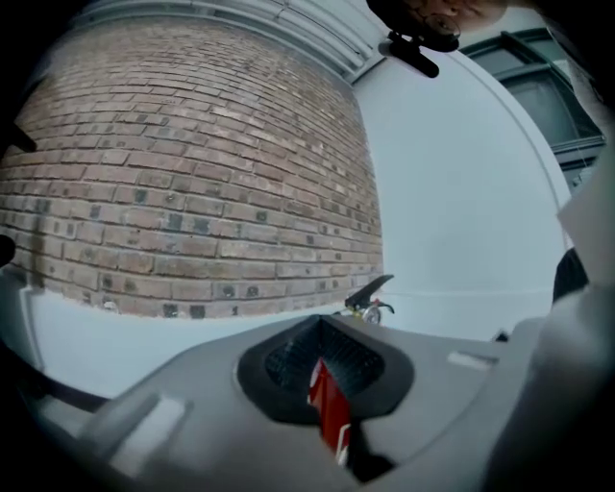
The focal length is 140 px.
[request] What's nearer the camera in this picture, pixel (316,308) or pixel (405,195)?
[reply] pixel (316,308)
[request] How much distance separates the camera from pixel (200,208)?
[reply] About 34.2 cm.
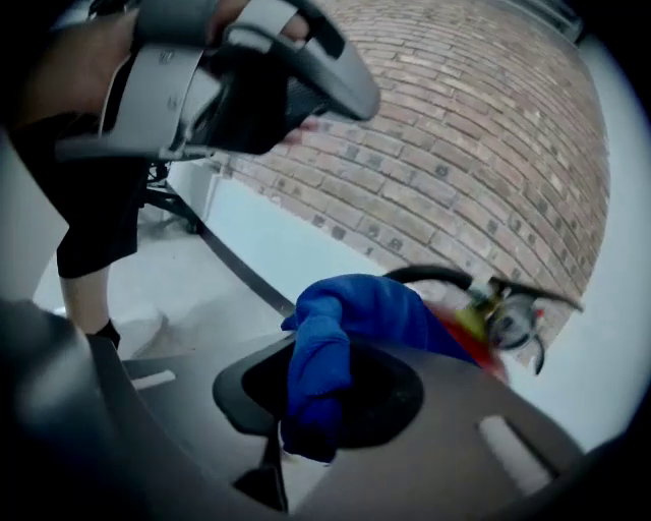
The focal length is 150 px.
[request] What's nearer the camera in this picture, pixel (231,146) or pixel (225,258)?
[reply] pixel (231,146)
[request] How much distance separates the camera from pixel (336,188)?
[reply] About 43.3 cm.
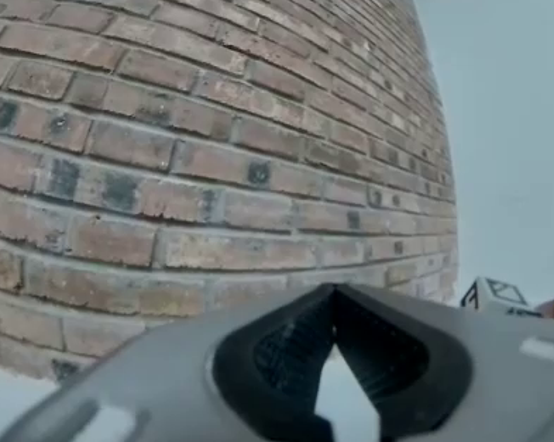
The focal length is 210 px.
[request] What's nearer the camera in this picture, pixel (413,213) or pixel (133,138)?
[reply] pixel (133,138)
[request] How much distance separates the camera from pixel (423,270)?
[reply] About 49.8 cm.
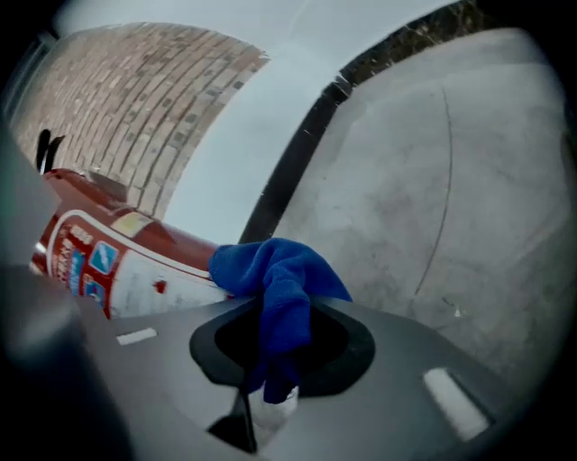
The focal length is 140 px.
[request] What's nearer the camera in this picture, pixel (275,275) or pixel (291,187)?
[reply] pixel (275,275)
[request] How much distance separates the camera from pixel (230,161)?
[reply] About 35.8 cm.
